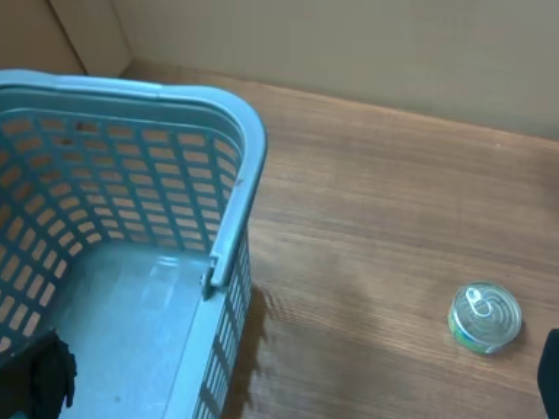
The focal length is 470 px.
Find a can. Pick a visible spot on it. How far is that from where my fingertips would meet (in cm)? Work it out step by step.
Where the fingertips would meet: pixel (299, 355), depth ≈ 9.5 cm
Can: pixel (484, 319), depth ≈ 52.8 cm
Ahead = object depth − fingertip depth = 52.8 − 9.5 = 43.3 cm
Right of the fingertips ≈ 20.2 cm
Down from the fingertips ≈ 11.3 cm
Distance = √(ahead² + right² + down²) = √(43.3² + 20.2² + 11.3²) = 49.1 cm
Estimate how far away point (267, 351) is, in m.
0.551
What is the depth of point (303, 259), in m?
0.619
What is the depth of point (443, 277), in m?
0.595
